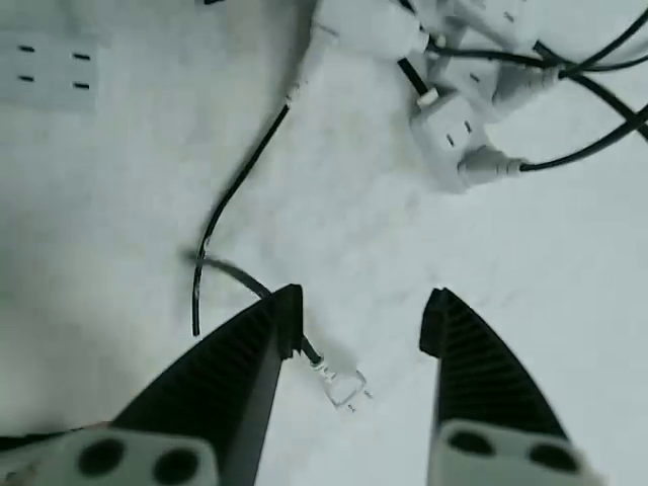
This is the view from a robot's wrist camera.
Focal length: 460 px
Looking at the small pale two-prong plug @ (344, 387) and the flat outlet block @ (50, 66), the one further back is the small pale two-prong plug.
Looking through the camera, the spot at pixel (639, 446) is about 33 cm away.
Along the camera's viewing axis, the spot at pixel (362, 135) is 25 cm out.
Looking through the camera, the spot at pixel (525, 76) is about 22 cm away.
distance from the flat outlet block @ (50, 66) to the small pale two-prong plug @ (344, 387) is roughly 23 cm
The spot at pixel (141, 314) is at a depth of 24 cm.
